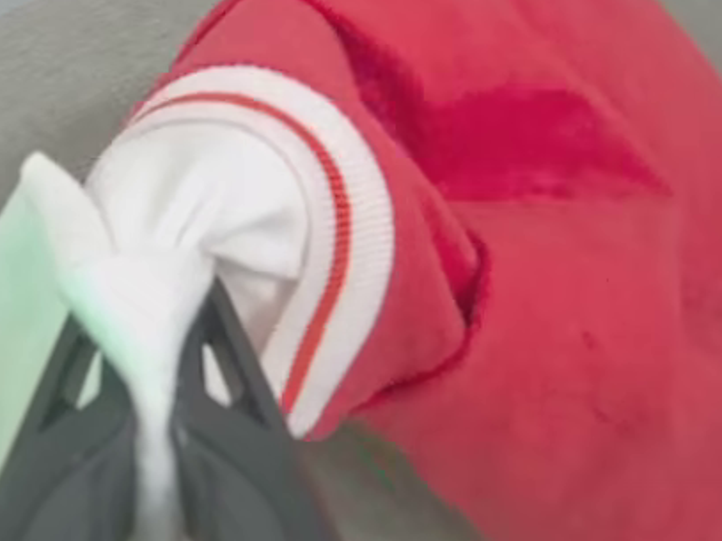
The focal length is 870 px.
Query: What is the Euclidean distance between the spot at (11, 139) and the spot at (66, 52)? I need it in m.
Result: The distance is about 0.04 m.
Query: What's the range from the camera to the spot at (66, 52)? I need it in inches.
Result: Approximately 12 in.
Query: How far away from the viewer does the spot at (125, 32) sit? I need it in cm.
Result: The spot at (125, 32) sits about 30 cm away.
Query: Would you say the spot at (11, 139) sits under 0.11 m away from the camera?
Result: Nope.
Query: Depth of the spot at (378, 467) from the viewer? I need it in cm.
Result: Its depth is about 24 cm.
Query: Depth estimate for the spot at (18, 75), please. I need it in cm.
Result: Roughly 28 cm from the viewpoint.
